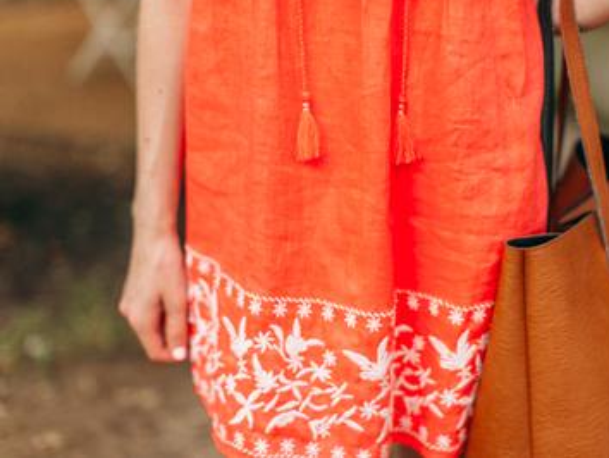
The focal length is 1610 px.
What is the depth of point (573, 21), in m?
1.825
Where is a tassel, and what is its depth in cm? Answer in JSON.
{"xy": [307, 135], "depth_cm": 175.6}
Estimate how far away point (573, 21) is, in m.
1.825
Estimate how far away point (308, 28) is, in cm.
176.7
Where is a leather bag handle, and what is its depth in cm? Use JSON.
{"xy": [587, 109], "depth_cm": 184.0}
